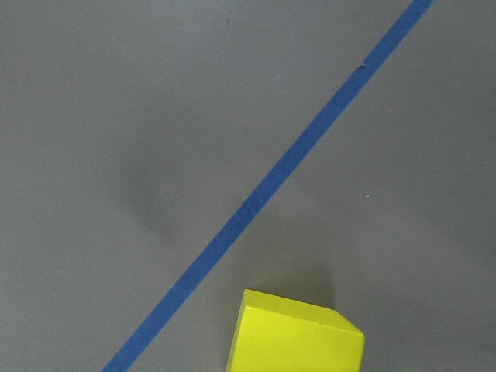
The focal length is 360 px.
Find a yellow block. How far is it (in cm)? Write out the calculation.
Position in the image: (283, 335)
Opposite edges: (236, 330), (360, 358)
Size in pixels = √((360 - 236)² + (358 - 330)²) = 127 px
Physical size ≈ 5.2 cm
Depth = focal length · physical size / size in pixels = 360 · 5.2 / 127 = 14.7 cm
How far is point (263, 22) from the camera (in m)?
0.216
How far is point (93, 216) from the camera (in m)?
0.200
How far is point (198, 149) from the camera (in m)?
0.206
